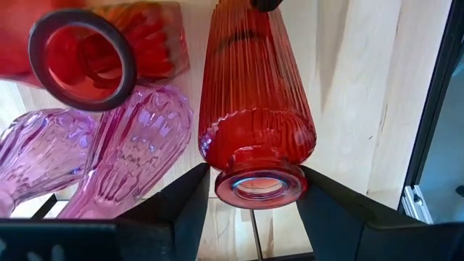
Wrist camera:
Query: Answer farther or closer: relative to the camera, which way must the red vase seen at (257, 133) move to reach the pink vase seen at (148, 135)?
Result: farther
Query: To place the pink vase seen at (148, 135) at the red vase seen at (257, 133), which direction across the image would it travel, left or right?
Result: right
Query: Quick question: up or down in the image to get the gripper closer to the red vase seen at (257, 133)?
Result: up
